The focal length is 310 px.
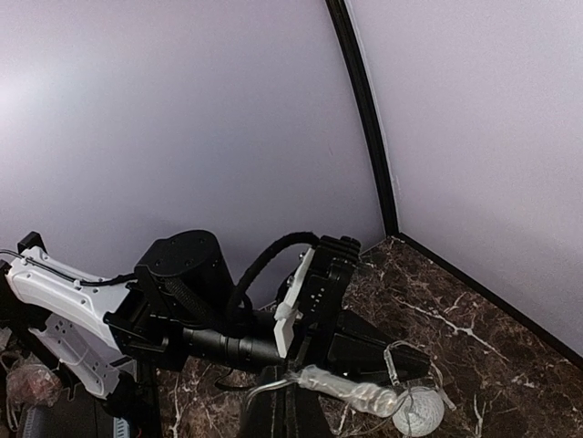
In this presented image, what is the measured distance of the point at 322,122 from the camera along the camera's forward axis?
0.679m

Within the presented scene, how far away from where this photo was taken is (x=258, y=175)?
668 mm

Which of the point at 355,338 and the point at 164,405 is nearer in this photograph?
the point at 355,338

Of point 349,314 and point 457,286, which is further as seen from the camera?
point 457,286

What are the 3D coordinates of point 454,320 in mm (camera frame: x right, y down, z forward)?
(331, 195, 522)

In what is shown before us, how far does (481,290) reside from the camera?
1.816 feet

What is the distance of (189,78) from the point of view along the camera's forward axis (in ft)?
1.780

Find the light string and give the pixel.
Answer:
[351,392]

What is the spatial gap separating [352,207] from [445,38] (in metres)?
0.477

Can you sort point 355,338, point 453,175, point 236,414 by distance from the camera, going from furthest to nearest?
point 453,175 → point 236,414 → point 355,338

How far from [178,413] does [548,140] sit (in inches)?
31.61

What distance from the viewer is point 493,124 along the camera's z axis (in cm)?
40.2

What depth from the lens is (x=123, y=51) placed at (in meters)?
0.475

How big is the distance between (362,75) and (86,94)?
1.907 feet

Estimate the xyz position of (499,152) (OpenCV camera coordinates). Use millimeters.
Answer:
(350, -108, 414)

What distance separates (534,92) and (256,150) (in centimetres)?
52.4

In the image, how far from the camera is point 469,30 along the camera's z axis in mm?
349

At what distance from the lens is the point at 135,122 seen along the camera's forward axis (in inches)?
21.04
